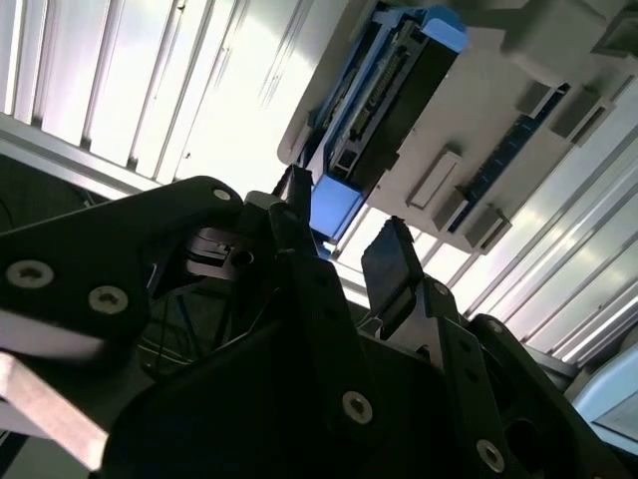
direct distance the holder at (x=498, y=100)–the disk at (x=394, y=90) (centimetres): 18.4
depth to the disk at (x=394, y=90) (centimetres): 15.8
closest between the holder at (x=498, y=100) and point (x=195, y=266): point (x=195, y=266)
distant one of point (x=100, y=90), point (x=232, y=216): point (x=100, y=90)
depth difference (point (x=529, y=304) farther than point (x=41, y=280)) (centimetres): 34.9
